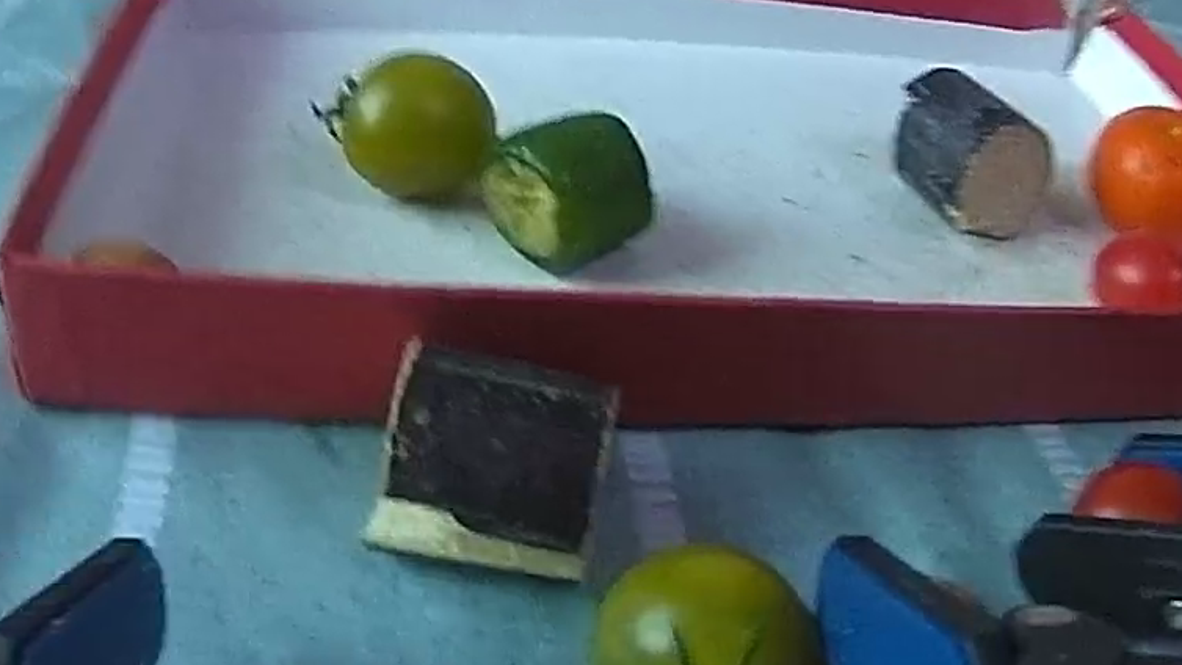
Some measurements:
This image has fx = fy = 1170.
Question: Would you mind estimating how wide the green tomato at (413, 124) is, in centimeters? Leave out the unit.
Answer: 3.6

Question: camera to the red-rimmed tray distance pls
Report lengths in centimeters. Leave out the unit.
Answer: 30.3

